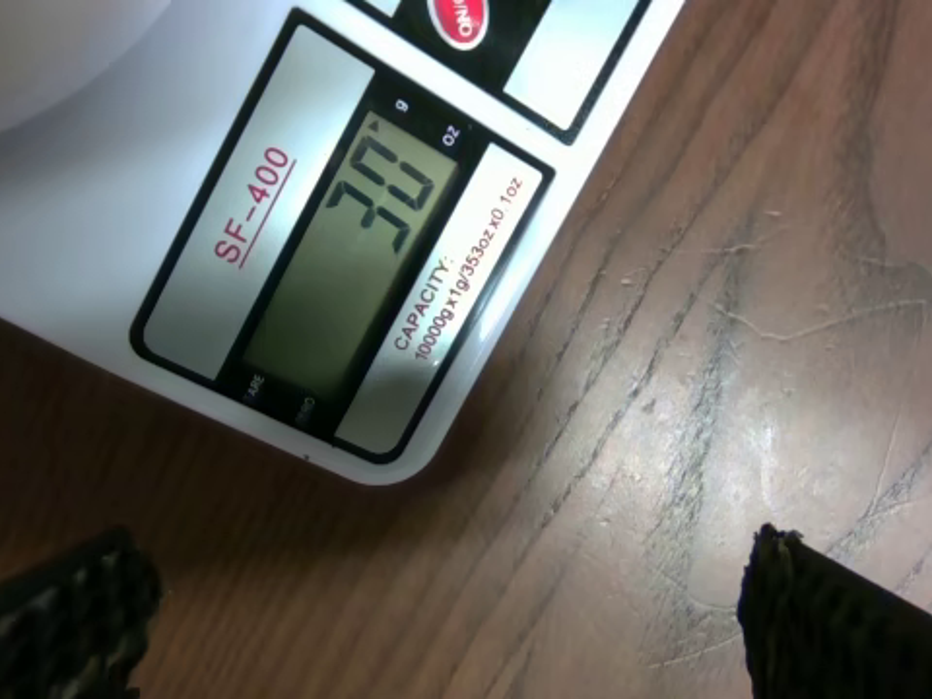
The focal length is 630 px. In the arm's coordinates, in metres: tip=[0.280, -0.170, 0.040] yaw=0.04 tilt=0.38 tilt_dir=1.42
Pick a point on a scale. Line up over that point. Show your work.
Scale: at (263, 226)
Going straight down, the gripper lands at: (433, 477)
Offset right in the image ≈ -0.033 m
Offset up in the image ≈ 0.054 m
Image right, in the arm's axes = (cos(yaw), sin(yaw)) = (cos(0.04), sin(0.04)) = (0.999, 0.040)
Image up, in the arm's axes = (-sin(yaw), cos(yaw)) = (-0.040, 0.999)
Move = offset right × image right + offset up × image up = -0.033 × (0.999, 0.040) + 0.054 × (-0.040, 0.999) = (-0.035, 0.053) m
Target = tip + move = (0.280, -0.170) + (-0.035, 0.053) = (0.245, -0.117) m
Distance to move = √((-0.035)² + 0.053²) = 0.064 m
Already lined up (within 0.02 m)? 0.064 ≥ 0.02, so no
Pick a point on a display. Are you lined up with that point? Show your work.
Display: at (366, 232)
Going straight down, the gripper lands at: (433, 477)
Offset right in the image ≈ -0.014 m
Offset up in the image ≈ 0.055 m
Image right, in the arm's axes = (cos(yaw), sin(yaw)) = (cos(0.04), sin(0.04)) = (0.999, 0.040)
Image up, in the arm's axes = (-sin(yaw), cos(yaw)) = (-0.040, 0.999)
Move = offset right × image right + offset up × image up = -0.014 × (0.999, 0.040) + 0.055 × (-0.040, 0.999) = (-0.016, 0.054) m
Target = tip + move = (0.280, -0.170) + (-0.016, 0.054) = (0.264, -0.116) m
Distance to move = √((-0.016)² + 0.054²) = 0.056 m
Lined up (within 0.02 m)? 0.056 ≥ 0.02, so no
